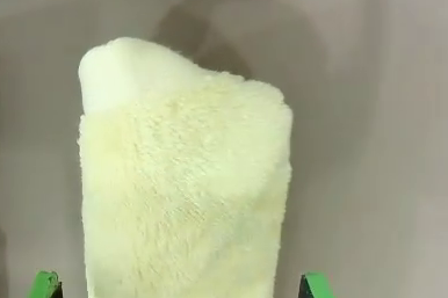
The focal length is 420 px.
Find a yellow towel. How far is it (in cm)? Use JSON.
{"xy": [183, 213], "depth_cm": 12.8}
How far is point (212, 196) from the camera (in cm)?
12.7
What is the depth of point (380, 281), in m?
0.191
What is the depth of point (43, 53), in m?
0.200
